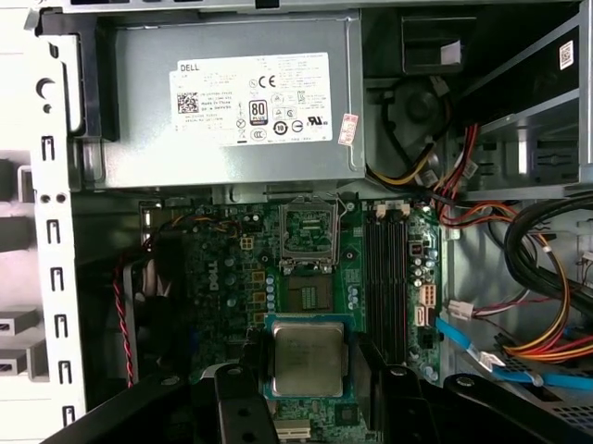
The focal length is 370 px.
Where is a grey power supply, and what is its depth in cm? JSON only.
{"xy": [232, 102], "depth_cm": 17.9}
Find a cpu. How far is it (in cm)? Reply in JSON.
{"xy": [307, 359], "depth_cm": 15.5}
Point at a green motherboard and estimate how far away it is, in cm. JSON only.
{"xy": [222, 277], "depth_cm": 32.7}
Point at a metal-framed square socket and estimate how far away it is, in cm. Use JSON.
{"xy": [308, 225], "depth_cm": 32.5}
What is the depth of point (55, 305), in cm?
16.8
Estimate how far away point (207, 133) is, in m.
0.180
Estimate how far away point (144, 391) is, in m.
0.096
